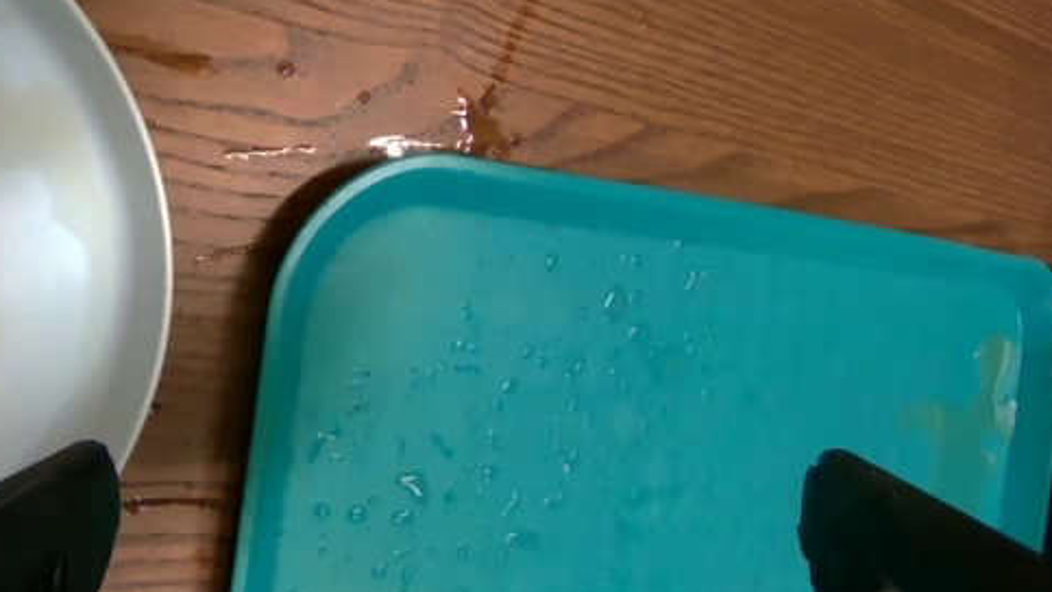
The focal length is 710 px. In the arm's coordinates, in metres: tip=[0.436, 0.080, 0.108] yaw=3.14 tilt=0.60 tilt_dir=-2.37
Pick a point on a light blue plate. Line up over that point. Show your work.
Light blue plate: pixel (576, 355)
Going straight down, the gripper lands at: (282, 334)
Error right in the picture ~ 0.102 m
Error up in the picture ~ -0.017 m
Picture right, in the arm's axes = (cos(yaw), sin(yaw)) = (cos(3.14), sin(3.14)) = (-1.000, 0.002)
Picture up, in the arm's axes = (-sin(yaw), cos(yaw)) = (-0.002, -1.000)
Move = error right * picture right + error up * picture up = 0.102 * (-1.000, 0.002) + (-0.017) * (-0.002, -1.000) = (-0.102, 0.017) m
Target = tip + move = (0.436, 0.080) + (-0.102, 0.017) = (0.334, 0.097) m
Distance to move = sqrt((-0.102)**2 + 0.017**2) = 0.103 m
Lined up before moving (within 0.02 m)? 0.103 >= 0.02, so no
